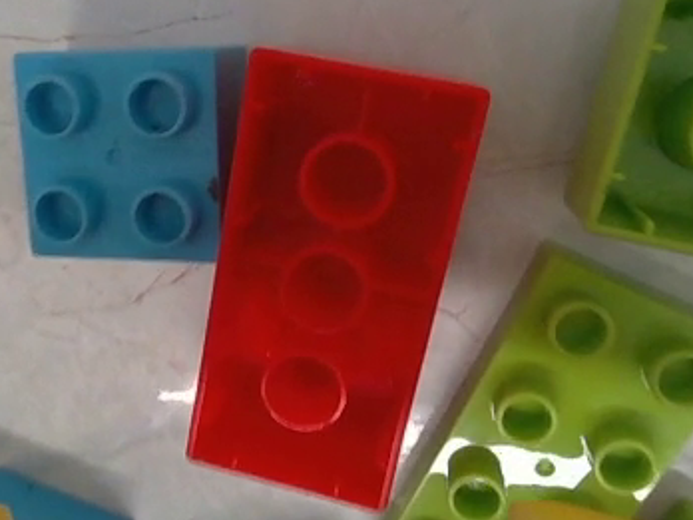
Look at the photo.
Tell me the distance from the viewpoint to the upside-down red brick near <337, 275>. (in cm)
About 11.3 centimetres

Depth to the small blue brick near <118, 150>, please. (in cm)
About 11.3 centimetres

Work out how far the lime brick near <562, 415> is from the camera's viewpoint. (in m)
About 0.127 metres

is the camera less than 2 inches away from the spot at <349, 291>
No

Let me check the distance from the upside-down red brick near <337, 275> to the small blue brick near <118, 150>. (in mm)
About 37 millimetres

